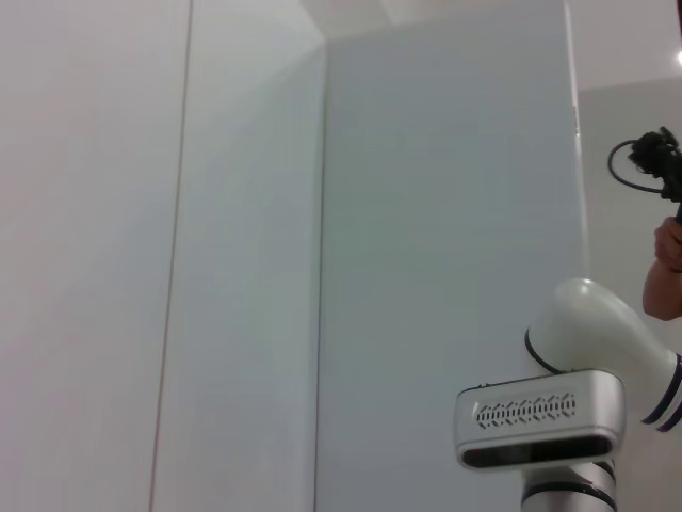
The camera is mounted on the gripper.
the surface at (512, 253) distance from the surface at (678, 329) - 1160 mm
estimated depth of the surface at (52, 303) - 510 mm
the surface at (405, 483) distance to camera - 920 mm
